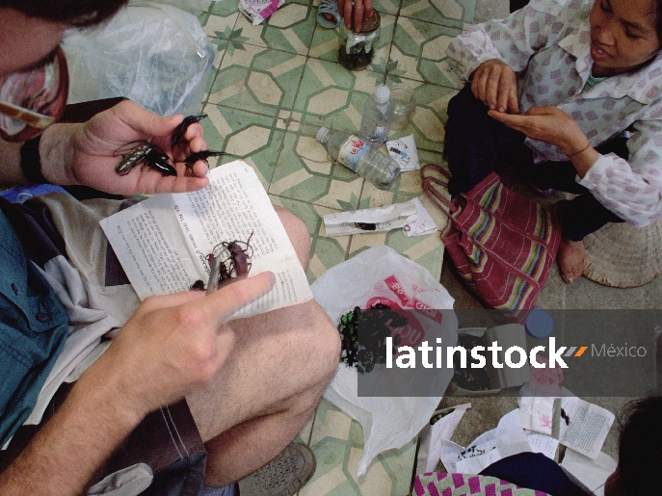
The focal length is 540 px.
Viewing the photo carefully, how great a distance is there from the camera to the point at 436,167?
5.97ft

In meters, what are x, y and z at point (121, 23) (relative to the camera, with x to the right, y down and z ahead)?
(-0.61, -0.66, 1.58)

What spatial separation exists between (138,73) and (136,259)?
810mm

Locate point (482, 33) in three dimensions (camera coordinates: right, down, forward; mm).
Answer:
(449, -638, 1631)

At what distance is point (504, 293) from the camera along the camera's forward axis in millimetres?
1675

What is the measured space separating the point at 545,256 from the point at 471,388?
481 millimetres

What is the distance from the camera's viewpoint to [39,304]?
92 centimetres

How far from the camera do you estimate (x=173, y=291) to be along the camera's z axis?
1.02m

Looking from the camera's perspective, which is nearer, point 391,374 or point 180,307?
point 180,307

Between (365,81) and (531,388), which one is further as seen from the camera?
(365,81)

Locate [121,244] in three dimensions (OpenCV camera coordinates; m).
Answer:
(-0.40, -0.01, 1.02)

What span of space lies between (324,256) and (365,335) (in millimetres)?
318

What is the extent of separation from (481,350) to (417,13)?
4.31ft

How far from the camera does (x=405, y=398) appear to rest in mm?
1469

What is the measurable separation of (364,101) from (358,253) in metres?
0.60

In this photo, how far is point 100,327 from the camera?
966 mm

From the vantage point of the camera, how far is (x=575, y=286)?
6.13ft

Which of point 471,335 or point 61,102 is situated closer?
point 61,102

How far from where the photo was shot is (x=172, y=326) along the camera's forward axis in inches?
31.1

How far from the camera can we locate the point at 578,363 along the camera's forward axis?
1746mm

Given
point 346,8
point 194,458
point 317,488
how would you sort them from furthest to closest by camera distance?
point 346,8
point 317,488
point 194,458

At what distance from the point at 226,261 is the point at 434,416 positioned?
852mm

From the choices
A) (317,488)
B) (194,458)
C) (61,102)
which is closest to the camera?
(61,102)
